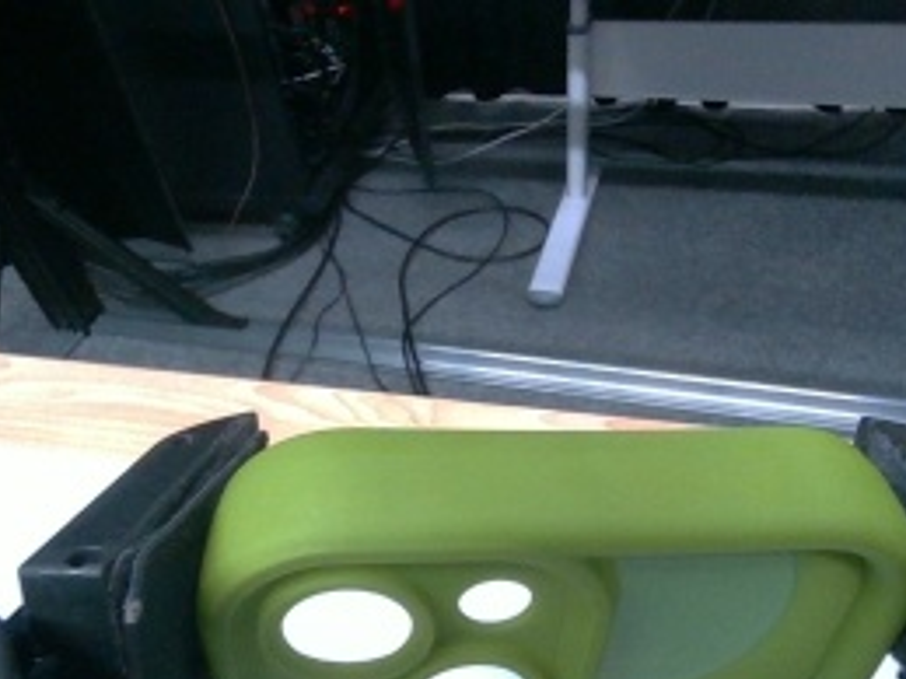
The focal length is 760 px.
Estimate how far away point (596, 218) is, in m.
1.703
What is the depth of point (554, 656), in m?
0.078
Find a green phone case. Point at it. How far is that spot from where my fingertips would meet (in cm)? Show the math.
Where the fingertips would meet: at (534, 462), depth: about 11.2 cm
Green phone case: at (550, 628), depth: about 7.6 cm
Ahead = object depth - fingertip depth = 7.6 - 11.2 = -3.6 cm
Right of the fingertips: about -0.1 cm
Down from the fingertips: about 1.5 cm
Total distance = sqrt(ahead^2 + right^2 + down^2) = sqrt((-3.6)^2 + (-0.1)^2 + 1.5^2) = 3.9 cm
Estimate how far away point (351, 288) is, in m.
1.607
